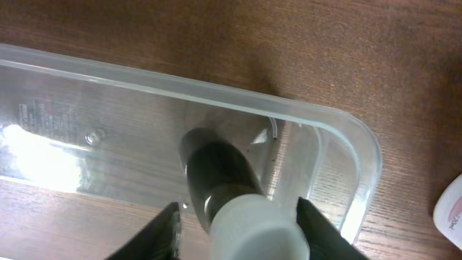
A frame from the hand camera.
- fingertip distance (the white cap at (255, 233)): 30 mm
